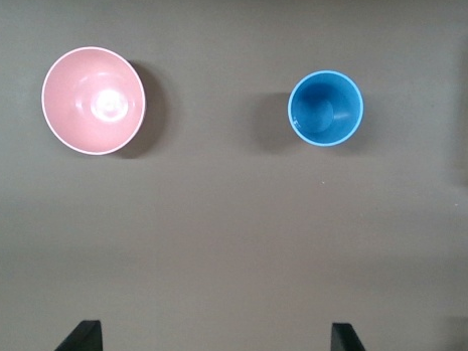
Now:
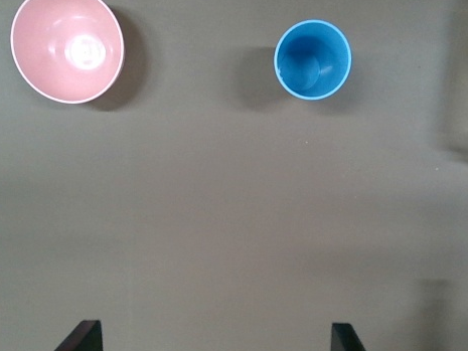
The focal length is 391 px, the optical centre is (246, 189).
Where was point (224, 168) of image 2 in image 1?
[244, 210]
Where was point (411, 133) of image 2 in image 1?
[427, 170]
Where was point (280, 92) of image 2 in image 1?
[295, 136]
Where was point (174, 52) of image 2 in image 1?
[193, 101]
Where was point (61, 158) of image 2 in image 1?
[88, 204]
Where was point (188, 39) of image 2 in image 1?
[206, 89]
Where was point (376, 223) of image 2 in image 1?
[397, 261]
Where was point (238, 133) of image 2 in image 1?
[255, 175]
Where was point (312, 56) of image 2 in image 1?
[326, 100]
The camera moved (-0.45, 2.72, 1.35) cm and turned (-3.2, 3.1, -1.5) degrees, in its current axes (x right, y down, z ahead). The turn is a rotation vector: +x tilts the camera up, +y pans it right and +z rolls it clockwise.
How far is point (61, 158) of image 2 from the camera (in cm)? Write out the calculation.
Match in image 1: (88, 204)
Lens distortion: small
Without the rotation = (88, 204) rotated by (3.2, -3.1, 1.5) degrees = (63, 178)
Disparity in y = 178 − 158 = 20 px
Pixels from centre = 178 − 189 = -11 px
Depth = (focal length × move down − pixels from centre × move ahead) ÷ disparity = (391 × 2.72 − (-11) × 1.35) ÷ 20 = (1063.52 − (-14.85)) ÷ 20 = 1078.37 ÷ 20 = 53.9 cm
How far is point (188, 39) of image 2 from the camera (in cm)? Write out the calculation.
Match in image 1: (206, 89)
Lens distortion: small
Without the rotation = (206, 89) rotated by (3.2, -3.1, 1.5) degrees = (187, 63)
Disparity in y = 63 − 39 = 24 px
Pixels from centre = 63 − 189 = -126 px
Depth = (focal length × move down − pixels from centre × move ahead) ÷ disparity = (391 × 2.72 − (-126) × 1.35) ÷ 24 = (1063.52 − (-170.1)) ÷ 24 = 1233.62 ÷ 24 = 51.4 cm
